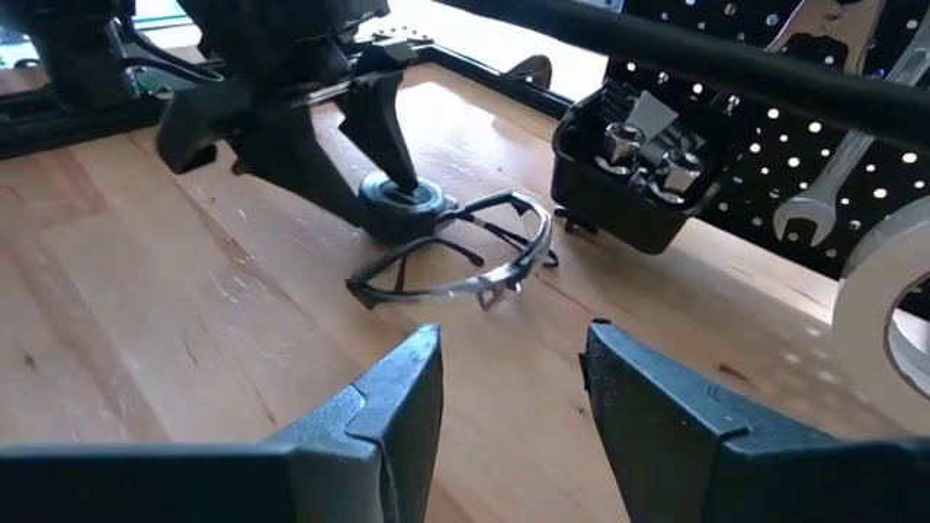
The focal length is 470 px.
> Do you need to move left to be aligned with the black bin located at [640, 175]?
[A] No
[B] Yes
A
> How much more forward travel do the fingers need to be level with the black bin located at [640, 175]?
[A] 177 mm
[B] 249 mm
A
